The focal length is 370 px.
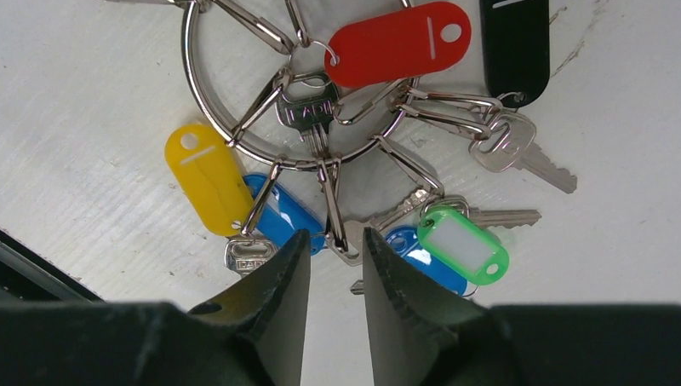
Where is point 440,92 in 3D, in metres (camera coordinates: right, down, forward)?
(0.037, -0.037, 0.135)

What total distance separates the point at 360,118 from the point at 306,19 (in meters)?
0.039

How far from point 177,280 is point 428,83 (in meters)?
0.149

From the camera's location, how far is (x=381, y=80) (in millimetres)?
124

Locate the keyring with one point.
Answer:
[232,146]

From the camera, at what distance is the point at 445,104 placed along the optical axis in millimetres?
140

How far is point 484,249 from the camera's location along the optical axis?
0.166m

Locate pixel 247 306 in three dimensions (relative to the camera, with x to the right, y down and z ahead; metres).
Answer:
(-0.019, 0.023, 0.074)

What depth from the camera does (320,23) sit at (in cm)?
12.7

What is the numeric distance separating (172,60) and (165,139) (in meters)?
0.032

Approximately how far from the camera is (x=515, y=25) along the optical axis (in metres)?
0.125

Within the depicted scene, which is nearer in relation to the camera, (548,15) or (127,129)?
(548,15)

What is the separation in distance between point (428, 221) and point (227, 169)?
8.8 centimetres

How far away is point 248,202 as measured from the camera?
0.153m

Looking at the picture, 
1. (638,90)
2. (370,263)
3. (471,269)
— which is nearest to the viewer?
(370,263)

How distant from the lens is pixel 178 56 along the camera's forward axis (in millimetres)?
131

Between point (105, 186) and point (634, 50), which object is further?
point (105, 186)

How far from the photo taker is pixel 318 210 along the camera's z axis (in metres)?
0.163
